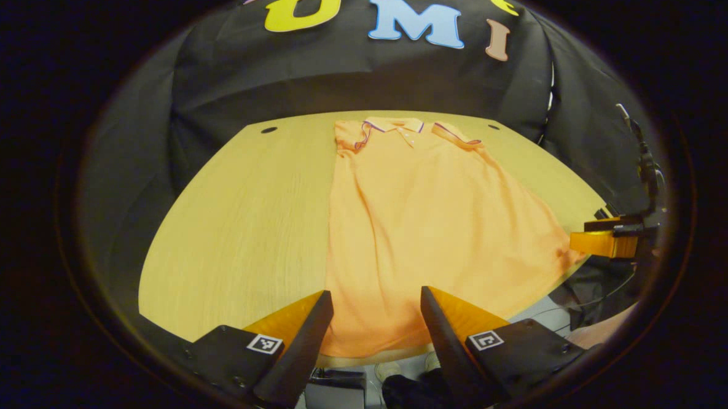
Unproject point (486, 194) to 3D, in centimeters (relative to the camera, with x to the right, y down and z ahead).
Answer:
(20.2, -1.9, 28.1)

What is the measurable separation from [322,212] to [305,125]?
466 millimetres

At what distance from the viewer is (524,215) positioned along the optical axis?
23.5 cm

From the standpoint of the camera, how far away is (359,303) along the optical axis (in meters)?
0.158

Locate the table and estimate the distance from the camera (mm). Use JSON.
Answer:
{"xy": [239, 227], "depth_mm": 229}

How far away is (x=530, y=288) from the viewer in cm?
14.5

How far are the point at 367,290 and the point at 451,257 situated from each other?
0.103 metres

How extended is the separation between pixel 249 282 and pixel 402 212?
210 millimetres

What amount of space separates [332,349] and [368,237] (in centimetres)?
14.2

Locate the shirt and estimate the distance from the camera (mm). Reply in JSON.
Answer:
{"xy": [424, 227], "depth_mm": 233}

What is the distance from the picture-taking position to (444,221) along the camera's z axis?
0.790ft

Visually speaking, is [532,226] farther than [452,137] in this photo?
No

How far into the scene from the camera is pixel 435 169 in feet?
1.123

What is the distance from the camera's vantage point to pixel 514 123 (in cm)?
74.5

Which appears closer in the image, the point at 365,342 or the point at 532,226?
the point at 365,342

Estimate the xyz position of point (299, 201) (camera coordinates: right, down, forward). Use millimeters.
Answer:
(-94, -5, 274)

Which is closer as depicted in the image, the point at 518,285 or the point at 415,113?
the point at 518,285

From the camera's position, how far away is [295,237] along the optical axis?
220mm

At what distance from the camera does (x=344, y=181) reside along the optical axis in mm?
308
